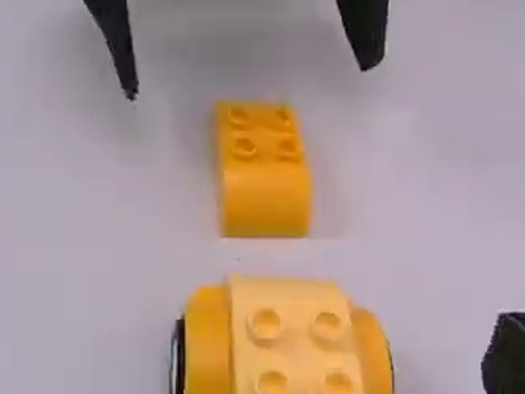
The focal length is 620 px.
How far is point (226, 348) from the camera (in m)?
0.16
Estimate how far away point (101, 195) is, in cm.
23.5
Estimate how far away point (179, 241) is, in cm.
22.4
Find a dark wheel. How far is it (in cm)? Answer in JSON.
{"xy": [177, 353], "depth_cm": 17.2}
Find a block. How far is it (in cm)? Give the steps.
Location: (264, 187)
Edge pixels: (217, 169), (307, 169)
Apparent size = 307 − 217 = 90 px
Actual size ≈ 3.3 cm
Distance = focal length × actual size ÷ apparent size = 620 × 3.3 ÷ 90 = 22.7 cm
